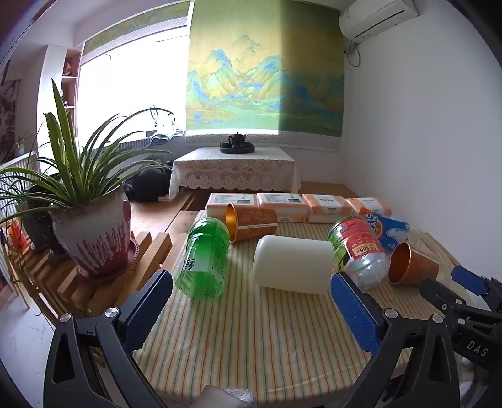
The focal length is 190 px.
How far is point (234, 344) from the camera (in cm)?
18.2
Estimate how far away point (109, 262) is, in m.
0.255
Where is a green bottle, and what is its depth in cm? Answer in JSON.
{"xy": [201, 278], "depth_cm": 21.8}
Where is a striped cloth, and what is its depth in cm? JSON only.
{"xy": [288, 347], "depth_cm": 17.8}
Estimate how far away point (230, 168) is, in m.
1.084
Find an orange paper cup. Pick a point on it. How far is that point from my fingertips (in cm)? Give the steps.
Where the fingertips would meet: pixel (252, 264), depth ≈ 13.1 cm
Orange paper cup: pixel (244, 221), depth ≈ 33.5 cm
Forward = object depth − fingertip depth = 33.5 − 13.1 = 20.4 cm
Right of the fingertips ≈ -1.3 cm
Down from the fingertips ≈ -2.2 cm
Straight-line distance = √(forward² + right² + down²) = √(20.4² + (-1.3)² + (-2.2)²) = 20.6 cm
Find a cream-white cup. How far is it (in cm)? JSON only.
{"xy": [286, 264], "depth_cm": 22.9}
